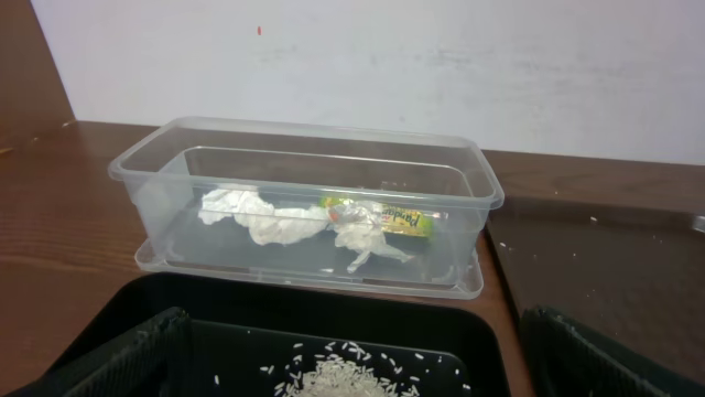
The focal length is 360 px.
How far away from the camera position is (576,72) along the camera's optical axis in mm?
543

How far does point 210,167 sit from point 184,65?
266mm

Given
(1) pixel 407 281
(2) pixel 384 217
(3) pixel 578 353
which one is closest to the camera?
(3) pixel 578 353

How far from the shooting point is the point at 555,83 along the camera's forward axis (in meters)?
0.55

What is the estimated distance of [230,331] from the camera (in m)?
0.28

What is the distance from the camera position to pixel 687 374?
26.9cm

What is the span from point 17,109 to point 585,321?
80.1 centimetres

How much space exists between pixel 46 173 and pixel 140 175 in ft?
1.06

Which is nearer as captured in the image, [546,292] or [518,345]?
[518,345]

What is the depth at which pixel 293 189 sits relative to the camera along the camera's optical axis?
274 mm

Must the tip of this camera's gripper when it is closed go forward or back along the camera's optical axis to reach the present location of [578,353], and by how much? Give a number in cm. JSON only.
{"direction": "back", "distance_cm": 2.7}

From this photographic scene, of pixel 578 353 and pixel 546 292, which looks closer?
pixel 578 353

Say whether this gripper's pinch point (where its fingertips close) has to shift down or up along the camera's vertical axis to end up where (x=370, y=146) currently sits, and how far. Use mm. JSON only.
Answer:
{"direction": "up", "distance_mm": 91}

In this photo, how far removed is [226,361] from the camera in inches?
10.23

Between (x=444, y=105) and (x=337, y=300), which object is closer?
(x=337, y=300)

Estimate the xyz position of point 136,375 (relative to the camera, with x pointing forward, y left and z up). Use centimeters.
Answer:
(7.6, 4.7, -3.8)

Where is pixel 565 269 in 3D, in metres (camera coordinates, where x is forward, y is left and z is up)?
(0.362, -0.214, -0.071)

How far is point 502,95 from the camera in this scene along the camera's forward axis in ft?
1.86

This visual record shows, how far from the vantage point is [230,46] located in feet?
1.84

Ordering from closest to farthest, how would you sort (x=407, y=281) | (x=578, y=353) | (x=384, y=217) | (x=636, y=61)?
(x=578, y=353)
(x=384, y=217)
(x=407, y=281)
(x=636, y=61)

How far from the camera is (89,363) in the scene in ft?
0.22

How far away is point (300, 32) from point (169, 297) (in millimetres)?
427

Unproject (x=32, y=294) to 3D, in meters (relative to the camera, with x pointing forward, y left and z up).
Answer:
(0.307, 0.280, -0.083)

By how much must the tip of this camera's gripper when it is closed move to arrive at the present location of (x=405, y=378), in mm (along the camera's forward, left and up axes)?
(161, -37, -95)

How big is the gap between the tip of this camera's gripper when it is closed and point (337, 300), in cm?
17.8

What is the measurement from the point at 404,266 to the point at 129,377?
27.0 cm

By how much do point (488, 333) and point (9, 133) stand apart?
71.3 cm
